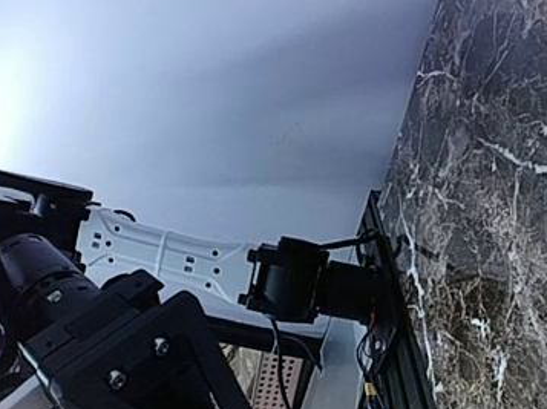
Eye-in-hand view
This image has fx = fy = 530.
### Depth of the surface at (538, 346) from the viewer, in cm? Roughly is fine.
Close to 25 cm.

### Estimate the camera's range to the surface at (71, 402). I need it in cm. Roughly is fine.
About 16 cm.

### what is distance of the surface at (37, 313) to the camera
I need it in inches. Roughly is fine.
It's roughly 9 in from the lens.

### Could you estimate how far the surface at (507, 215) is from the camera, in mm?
325 mm or so.

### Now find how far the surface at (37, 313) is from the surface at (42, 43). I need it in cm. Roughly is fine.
60 cm

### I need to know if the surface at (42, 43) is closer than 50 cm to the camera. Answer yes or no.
no

